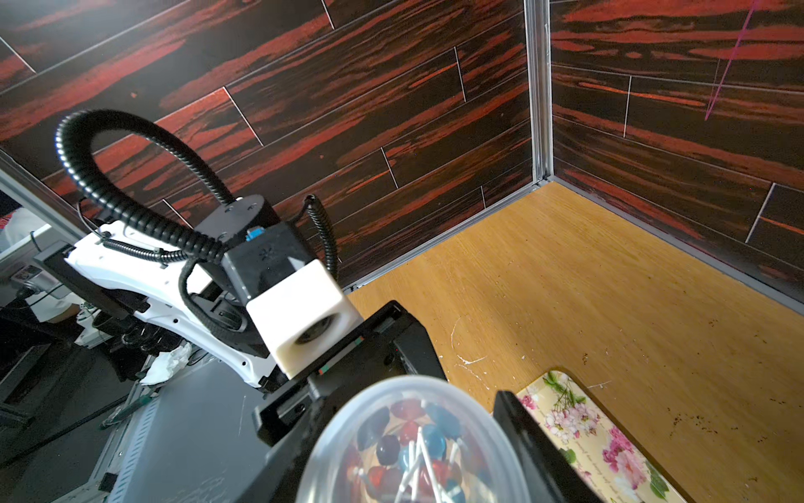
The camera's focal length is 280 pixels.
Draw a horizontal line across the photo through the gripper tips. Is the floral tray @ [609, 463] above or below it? The floral tray @ [609, 463] appears below the gripper tips in the photo.
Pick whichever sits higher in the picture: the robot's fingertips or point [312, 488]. The robot's fingertips are higher in the picture.
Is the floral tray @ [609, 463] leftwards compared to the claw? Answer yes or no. no
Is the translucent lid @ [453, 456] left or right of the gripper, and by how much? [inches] Around 0.5 in to the right.
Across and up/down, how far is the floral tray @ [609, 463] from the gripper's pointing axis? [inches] You'd move 10.0 in to the right and 11.7 in down.
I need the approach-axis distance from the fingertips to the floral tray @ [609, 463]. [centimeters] Around 14.4 cm forward.
